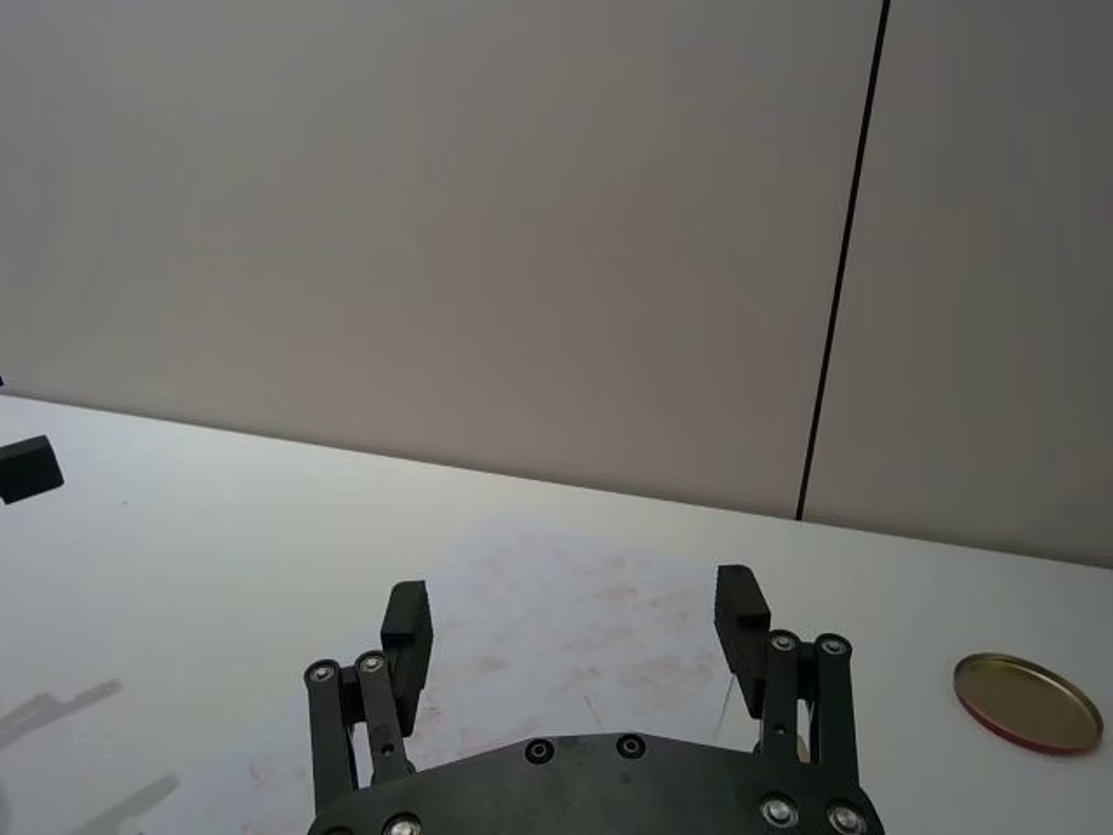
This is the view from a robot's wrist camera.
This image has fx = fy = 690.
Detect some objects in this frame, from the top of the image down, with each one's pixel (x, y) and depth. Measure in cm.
1. white paper sheet: [539, 632]; 40.5 cm
2. gold jar lid: [1028, 705]; 35.9 cm

